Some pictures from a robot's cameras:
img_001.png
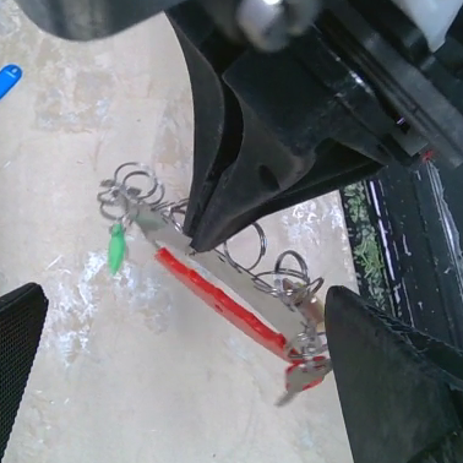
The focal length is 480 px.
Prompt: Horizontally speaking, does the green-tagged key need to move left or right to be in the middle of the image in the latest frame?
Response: right

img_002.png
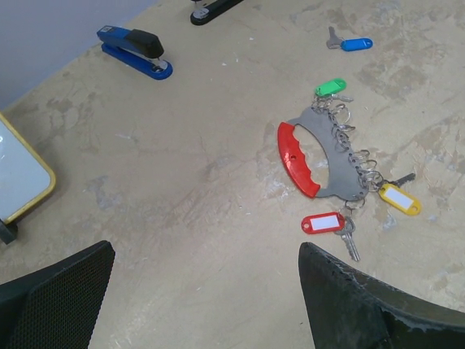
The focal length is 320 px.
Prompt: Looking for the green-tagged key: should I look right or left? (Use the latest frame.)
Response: right

